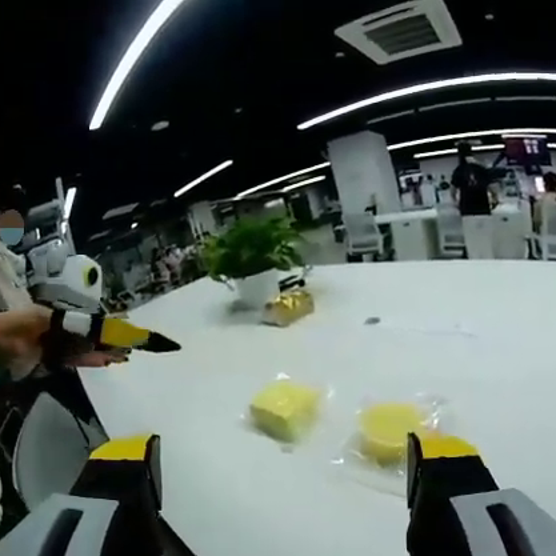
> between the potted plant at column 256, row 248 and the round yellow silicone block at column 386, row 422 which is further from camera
the potted plant
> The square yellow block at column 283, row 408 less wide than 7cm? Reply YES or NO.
NO
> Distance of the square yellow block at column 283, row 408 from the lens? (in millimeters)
386mm
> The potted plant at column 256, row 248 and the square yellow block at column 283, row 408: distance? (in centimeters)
62.3cm
